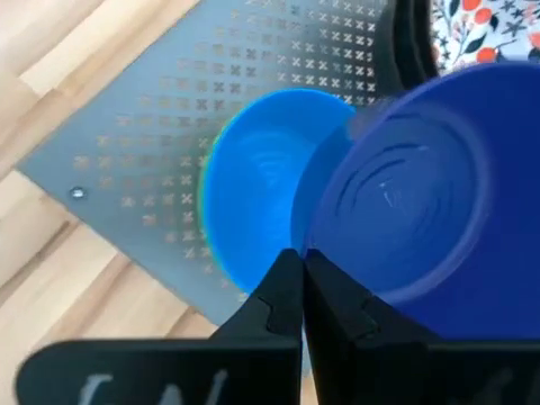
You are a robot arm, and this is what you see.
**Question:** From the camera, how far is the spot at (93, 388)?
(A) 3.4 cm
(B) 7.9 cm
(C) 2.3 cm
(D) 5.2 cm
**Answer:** A

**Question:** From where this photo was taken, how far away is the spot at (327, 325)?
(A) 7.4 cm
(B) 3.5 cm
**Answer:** A

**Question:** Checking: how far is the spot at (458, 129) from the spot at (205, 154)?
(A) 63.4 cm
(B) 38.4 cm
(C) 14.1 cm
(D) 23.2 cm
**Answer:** C

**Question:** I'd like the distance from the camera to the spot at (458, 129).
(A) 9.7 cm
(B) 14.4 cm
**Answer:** B

